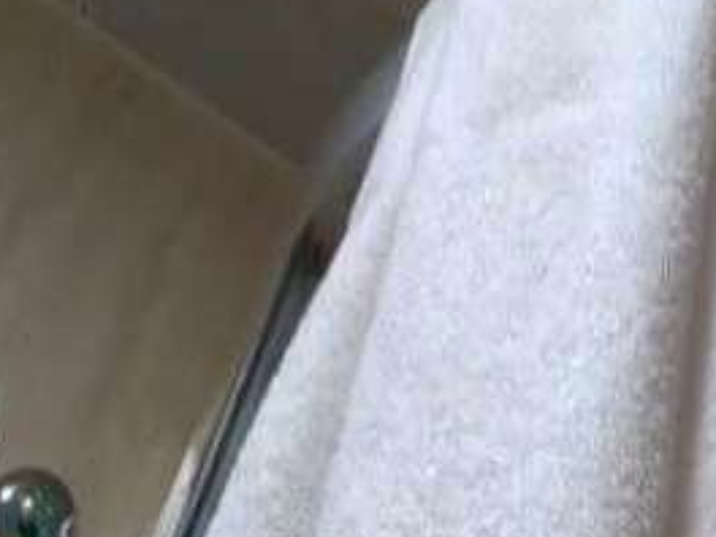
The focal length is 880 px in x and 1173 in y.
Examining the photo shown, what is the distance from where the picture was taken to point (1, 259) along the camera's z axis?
1.05m

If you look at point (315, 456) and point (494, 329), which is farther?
point (315, 456)

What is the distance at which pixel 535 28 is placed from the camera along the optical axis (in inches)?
14.96

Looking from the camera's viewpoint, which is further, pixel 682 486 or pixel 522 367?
pixel 522 367

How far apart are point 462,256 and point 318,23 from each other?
0.77m

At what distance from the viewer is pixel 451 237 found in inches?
12.85

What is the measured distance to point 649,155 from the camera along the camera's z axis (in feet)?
0.92

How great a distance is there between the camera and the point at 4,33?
1.17 meters

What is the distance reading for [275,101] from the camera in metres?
1.15

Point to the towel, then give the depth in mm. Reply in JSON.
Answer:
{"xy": [617, 272], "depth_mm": 258}

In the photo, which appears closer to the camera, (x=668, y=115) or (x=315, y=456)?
(x=668, y=115)

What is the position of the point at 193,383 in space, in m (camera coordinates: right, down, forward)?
(-0.181, 0.099, 1.062)

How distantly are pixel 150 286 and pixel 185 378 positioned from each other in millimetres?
97

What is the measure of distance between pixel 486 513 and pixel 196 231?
3.070ft

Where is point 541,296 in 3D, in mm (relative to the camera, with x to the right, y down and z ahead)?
(59, 6, 275)

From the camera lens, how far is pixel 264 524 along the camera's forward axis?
33.1 centimetres

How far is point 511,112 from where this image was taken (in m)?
0.35

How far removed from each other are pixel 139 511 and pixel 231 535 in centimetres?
68.7
